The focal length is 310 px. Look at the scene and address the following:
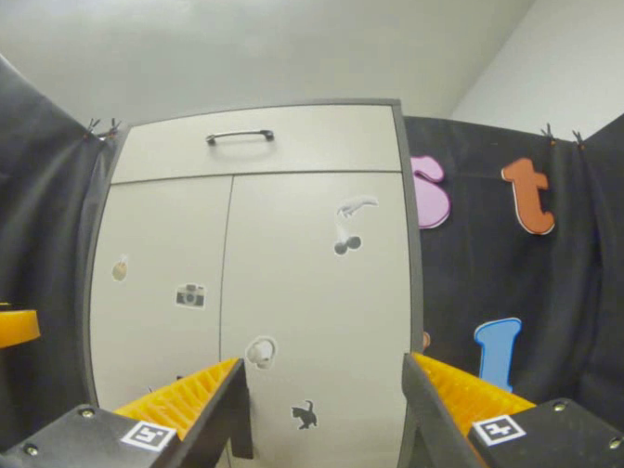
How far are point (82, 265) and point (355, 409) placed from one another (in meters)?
0.766

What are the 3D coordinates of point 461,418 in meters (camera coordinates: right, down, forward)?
(0.054, 0.076, 0.079)

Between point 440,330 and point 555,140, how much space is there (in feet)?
2.884

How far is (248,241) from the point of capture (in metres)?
0.398

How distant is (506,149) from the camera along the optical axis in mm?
766

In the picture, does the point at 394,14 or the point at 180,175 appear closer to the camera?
the point at 180,175

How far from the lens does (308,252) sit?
1.276 ft

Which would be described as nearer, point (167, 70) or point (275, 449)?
point (275, 449)

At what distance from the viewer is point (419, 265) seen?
1.249 feet

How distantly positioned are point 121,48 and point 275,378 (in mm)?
2140

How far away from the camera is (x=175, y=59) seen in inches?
58.40

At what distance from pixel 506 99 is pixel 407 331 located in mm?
1858

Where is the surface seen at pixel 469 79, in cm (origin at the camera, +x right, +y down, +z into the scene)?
(116.6, -132.1, 172.7)

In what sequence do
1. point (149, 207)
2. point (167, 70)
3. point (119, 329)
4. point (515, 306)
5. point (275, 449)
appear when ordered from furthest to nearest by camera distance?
1. point (167, 70)
2. point (515, 306)
3. point (149, 207)
4. point (119, 329)
5. point (275, 449)

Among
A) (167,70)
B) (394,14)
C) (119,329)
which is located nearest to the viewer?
(119,329)

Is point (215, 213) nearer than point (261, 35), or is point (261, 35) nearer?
point (215, 213)

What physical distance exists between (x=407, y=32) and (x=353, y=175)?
173.3 cm

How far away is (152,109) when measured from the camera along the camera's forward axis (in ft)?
6.228

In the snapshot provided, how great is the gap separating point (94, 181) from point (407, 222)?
84.4 cm

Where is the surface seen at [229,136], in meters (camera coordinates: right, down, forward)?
(-0.143, -0.191, 0.476)

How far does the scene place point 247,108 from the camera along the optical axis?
0.504 metres

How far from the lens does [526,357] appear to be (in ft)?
1.847

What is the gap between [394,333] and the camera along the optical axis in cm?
35.4
